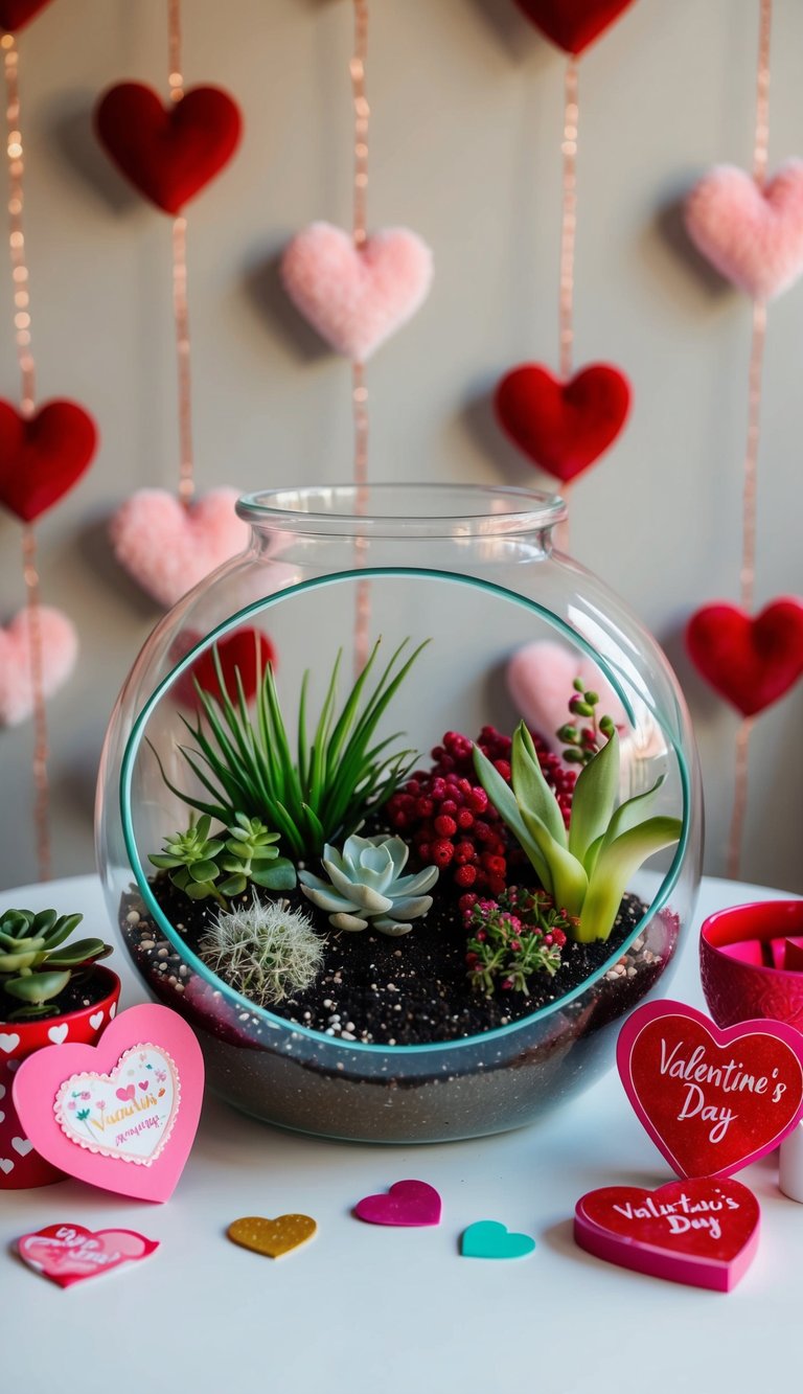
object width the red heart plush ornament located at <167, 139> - 76 millimeters
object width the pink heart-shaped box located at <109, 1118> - 64 millimeters
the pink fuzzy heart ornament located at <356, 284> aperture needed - 78 millimeters
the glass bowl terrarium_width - 241 millimeters
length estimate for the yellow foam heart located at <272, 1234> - 28 millimeters
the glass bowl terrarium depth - 776 millimeters
